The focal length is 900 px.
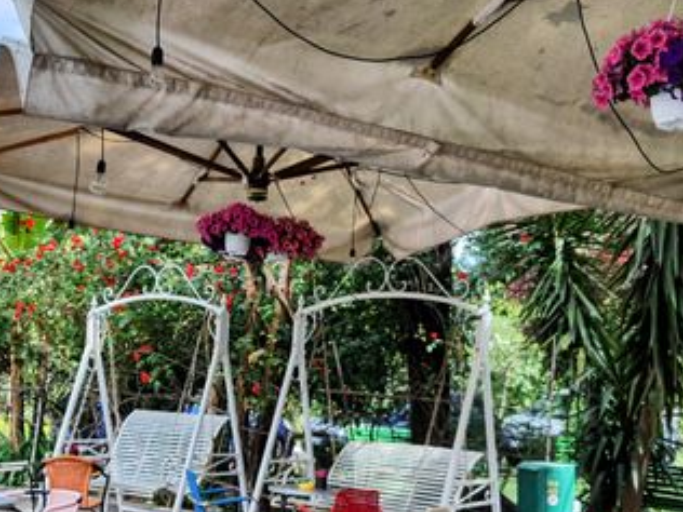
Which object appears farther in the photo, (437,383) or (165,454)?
(437,383)

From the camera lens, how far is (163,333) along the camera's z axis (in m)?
10.3

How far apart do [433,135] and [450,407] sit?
19.0 feet

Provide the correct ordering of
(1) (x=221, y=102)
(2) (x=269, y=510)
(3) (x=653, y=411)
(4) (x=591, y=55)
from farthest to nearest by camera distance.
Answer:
1. (2) (x=269, y=510)
2. (3) (x=653, y=411)
3. (4) (x=591, y=55)
4. (1) (x=221, y=102)

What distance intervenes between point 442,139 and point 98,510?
190 inches

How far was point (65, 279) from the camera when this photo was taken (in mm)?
10360

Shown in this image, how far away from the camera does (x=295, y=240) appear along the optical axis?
7.04m

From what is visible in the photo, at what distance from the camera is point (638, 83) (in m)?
3.44

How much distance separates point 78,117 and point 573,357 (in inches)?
259

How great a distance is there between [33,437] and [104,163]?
5.47 m

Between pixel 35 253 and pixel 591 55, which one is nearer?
pixel 591 55

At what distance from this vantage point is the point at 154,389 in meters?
10.2

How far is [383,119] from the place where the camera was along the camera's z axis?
176 inches

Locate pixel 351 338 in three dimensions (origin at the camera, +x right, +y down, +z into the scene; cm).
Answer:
(10, 95, 1033)

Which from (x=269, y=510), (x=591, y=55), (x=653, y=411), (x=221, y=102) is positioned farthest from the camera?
(x=269, y=510)

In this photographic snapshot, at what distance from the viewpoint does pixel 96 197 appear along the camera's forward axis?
22.9 feet

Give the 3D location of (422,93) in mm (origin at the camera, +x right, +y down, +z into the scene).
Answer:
(389, -795, 4615)

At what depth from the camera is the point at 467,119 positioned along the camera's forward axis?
4.78 meters

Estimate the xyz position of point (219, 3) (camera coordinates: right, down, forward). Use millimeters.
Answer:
(-515, -1049, 3811)

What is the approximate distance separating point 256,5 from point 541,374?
730 cm

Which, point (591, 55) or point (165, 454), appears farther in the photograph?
point (165, 454)

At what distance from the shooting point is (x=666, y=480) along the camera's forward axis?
377 inches

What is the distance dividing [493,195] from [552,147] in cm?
159
